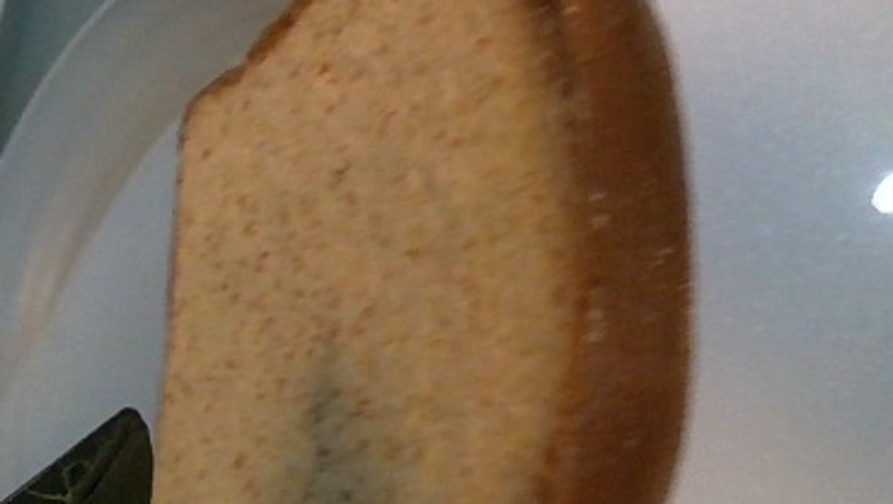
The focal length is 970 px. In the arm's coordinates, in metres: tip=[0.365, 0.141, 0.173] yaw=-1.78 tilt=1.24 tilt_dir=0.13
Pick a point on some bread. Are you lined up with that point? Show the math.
Bread: at (422, 345)
Spot straight below the gripper: (542, 449)
Error right in the image ≈ -0.019 m
Error up in the image ≈ 0.019 m
Image right, in the arm's axes = (cos(yaw), sin(yaw)) = (cos(-1.78), sin(-1.78)) = (-0.208, -0.978)
Image up, in the arm's axes = (-sin(yaw), cos(yaw)) = (0.978, -0.208)
Move = error right · image right + error up · image up = -0.019 · (-0.208, -0.978) + 0.019 · (0.978, -0.208) = (0.023, 0.015) m
New position = tip + move = (0.365, 0.141) + (0.023, 0.015) = (0.388, 0.156) m
Distance to move = √(0.023² + 0.015²) = 0.027 m
Lined up (within 0.02 m)? 0.027 ≥ 0.02, so no
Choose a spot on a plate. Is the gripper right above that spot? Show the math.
Plate: at (59, 250)
Spot straight below the gripper: (542, 449)
Error right in the image ≈ -0.194 m
Error up in the image ≈ 0.113 m
Image right, in the arm's axes = (cos(yaw), sin(yaw)) = (cos(-1.78), sin(-1.78)) = (-0.208, -0.978)
Image up, in the arm's axes = (-sin(yaw), cos(yaw)) = (0.978, -0.208)
Move = error right · image right + error up · image up = -0.194 · (-0.208, -0.978) + 0.113 · (0.978, -0.208) = (0.151, 0.166) m
New position = tip + move = (0.365, 0.141) + (0.151, 0.166) = (0.516, 0.307) m
Distance to move = √(0.151² + 0.166²) = 0.224 m
Lined up (within 0.02 m)? 0.224 ≥ 0.02, so no
